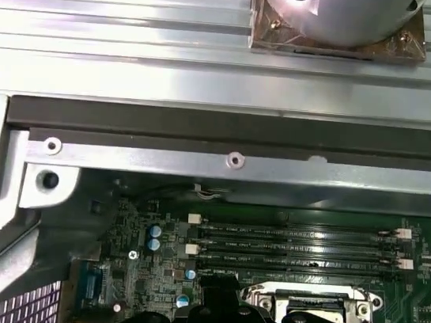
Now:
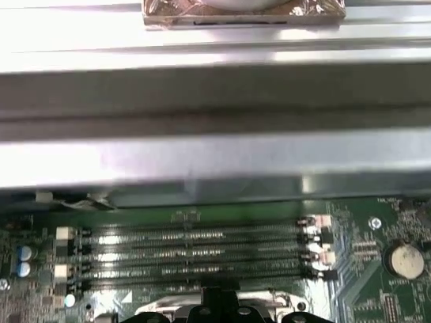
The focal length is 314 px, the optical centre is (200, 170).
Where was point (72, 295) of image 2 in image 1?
[193, 270]
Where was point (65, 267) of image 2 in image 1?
[195, 246]
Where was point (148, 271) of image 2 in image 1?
[252, 258]
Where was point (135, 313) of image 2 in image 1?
[240, 291]
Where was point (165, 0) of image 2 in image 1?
[273, 29]
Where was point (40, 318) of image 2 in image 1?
[161, 286]
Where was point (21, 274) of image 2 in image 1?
[152, 248]
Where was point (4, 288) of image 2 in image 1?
[133, 258]
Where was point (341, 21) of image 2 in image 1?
[420, 64]
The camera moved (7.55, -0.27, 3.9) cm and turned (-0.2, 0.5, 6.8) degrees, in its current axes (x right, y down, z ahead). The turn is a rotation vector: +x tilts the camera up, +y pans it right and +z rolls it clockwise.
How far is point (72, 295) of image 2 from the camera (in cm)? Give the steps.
In image 1: (193, 270)
Lens distortion: small
Without the rotation = (193, 270) rotated by (0.2, -0.5, -6.8) degrees = (202, 269)
Parallax in x = 202 − 72 = 130 px
Pixels from centre = 202 − 200 = 2 px
Depth = (focal length × move right − pixels from centre × move ahead) / parallax = (314 × 7.55 − 2 × 3.9) / 130 = (2370.7 − 7.8) / 130 = 2362.9 / 130 = 18.2 cm
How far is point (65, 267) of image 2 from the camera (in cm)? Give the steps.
In image 1: (195, 246)
Lens distortion: small
Without the rotation = (195, 246) rotated by (0.2, -0.5, -6.8) degrees = (201, 245)
Parallax in x = 201 − 65 = 136 px
Pixels from centre = 201 − 200 = 1 px
Depth = (focal length × move right − pixels from centre × move ahead) / parallax = (314 × 7.55 − 1 × 3.9) / 136 = (2370.7 − 3.9) / 136 = 2366.8 / 136 = 17.4 cm
